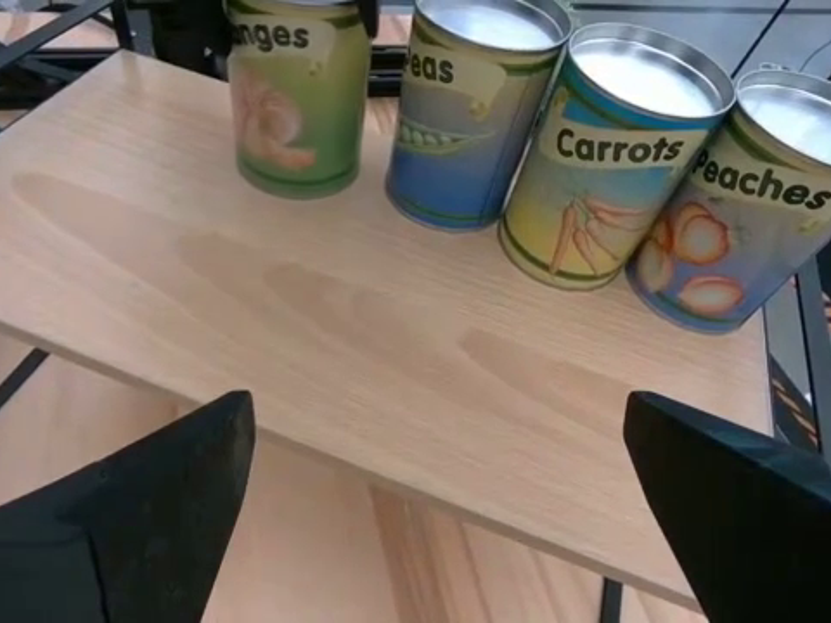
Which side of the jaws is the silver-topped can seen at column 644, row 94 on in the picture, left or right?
right
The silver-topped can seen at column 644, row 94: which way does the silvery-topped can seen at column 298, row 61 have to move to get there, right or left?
right
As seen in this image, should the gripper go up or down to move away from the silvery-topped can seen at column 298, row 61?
down
